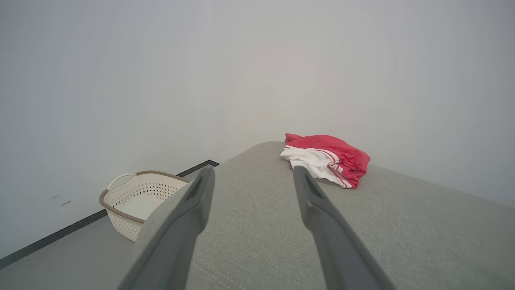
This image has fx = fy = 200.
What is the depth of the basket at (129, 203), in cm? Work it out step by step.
True size: about 25.1 cm
Edges: (112, 223), (159, 171)
Apparent size = sqrt((159 - 112)^2 + (223 - 171)^2) = 70 px
Depth = focal length * true size / apparent size = 200 * 25.1 / 70 = 71.7 cm
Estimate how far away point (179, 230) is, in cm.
6.7
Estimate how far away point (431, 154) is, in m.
0.631
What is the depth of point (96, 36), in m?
0.547
